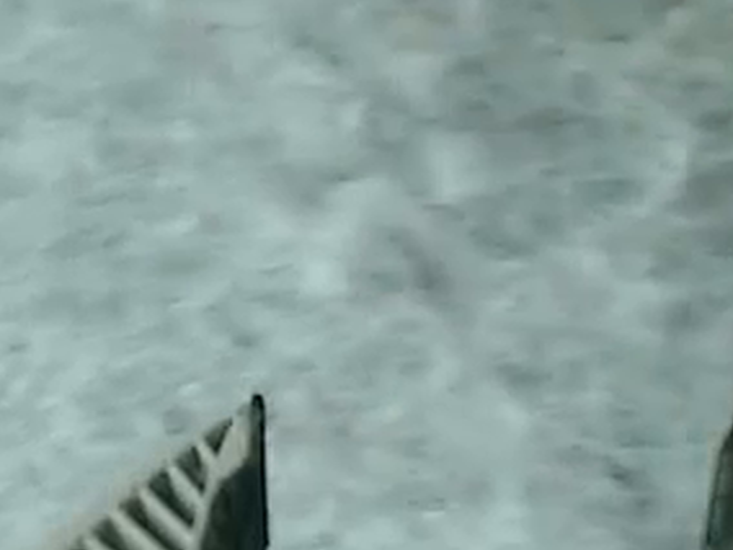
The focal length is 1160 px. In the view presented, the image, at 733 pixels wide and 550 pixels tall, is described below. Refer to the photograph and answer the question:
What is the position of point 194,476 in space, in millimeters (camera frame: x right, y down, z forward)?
(-17, 20, 118)

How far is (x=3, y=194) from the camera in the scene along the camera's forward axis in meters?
0.197

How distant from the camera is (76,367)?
0.654 ft

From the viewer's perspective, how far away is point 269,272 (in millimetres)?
193

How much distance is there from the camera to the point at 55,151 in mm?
195

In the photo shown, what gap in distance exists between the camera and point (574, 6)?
18.2 centimetres

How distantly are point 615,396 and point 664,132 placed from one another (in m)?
0.043

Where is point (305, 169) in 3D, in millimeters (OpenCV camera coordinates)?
(-10, -17, 190)

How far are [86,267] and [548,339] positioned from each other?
0.078m

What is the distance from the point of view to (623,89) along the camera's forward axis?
18.2cm

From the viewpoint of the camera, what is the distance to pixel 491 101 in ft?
0.607

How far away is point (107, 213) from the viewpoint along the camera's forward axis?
0.641 ft

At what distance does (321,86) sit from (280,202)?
2.0 centimetres

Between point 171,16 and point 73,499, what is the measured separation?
0.274 ft

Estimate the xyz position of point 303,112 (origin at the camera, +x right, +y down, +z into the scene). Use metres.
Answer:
(-0.010, -0.026, 0.189)

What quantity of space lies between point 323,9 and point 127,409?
7.4cm

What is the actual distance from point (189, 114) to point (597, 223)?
0.068 m

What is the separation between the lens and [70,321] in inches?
7.81
